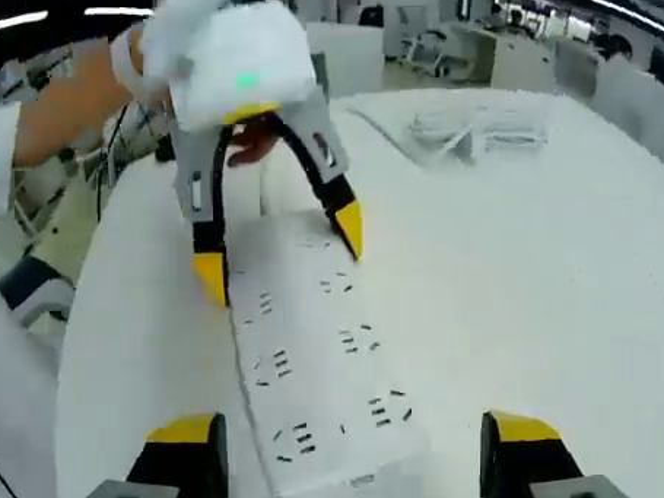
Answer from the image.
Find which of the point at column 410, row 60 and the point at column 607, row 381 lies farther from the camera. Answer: point at column 410, row 60
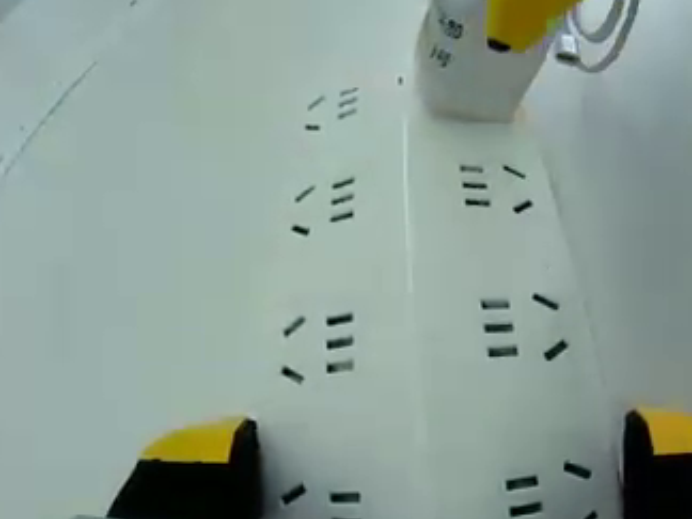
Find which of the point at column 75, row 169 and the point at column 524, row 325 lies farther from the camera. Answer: point at column 75, row 169
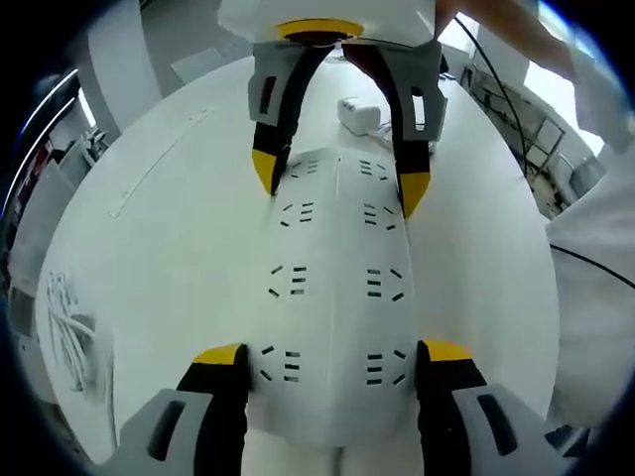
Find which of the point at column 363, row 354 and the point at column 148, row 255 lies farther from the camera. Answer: point at column 148, row 255
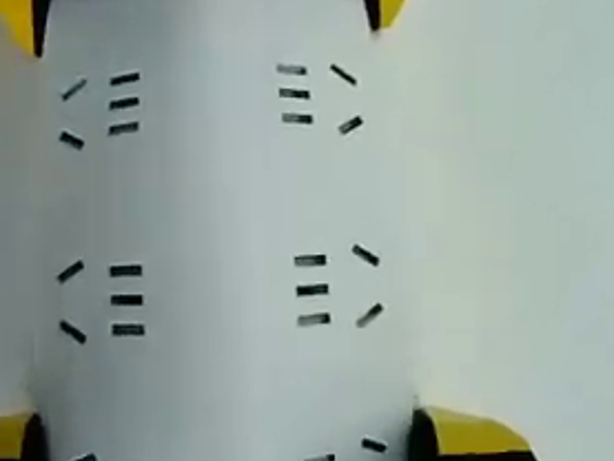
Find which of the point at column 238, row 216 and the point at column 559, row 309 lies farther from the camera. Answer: point at column 559, row 309
